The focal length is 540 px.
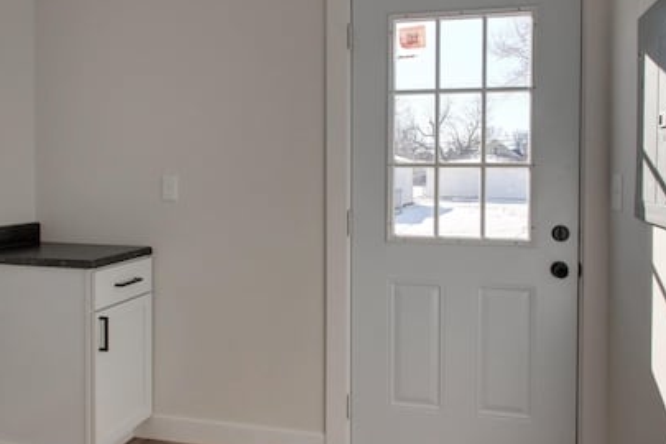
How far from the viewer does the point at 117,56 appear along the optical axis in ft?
8.78

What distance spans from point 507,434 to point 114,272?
5.96ft

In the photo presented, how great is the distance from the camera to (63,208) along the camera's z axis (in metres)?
2.83

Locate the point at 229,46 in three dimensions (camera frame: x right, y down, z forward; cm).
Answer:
(-48, -82, 250)

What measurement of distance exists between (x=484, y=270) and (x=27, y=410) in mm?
2035

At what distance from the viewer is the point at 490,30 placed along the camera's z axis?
217 cm

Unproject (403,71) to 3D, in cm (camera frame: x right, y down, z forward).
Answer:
(31, -66, 230)

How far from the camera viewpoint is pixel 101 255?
2403mm

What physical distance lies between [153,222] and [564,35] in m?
2.06

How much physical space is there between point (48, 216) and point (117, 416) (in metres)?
1.08

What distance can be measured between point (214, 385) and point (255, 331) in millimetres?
340

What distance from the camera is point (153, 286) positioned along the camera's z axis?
2.71m

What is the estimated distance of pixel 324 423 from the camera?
252 centimetres

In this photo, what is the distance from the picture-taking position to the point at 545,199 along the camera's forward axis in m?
2.19

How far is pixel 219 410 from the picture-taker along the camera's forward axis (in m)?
2.68

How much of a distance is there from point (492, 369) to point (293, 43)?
1667 mm

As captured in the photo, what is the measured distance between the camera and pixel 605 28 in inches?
80.7

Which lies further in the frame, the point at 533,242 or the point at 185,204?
the point at 185,204

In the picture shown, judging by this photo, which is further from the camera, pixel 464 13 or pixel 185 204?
pixel 185 204

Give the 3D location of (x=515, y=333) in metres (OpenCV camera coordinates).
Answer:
(0.77, 0.46, 2.27)
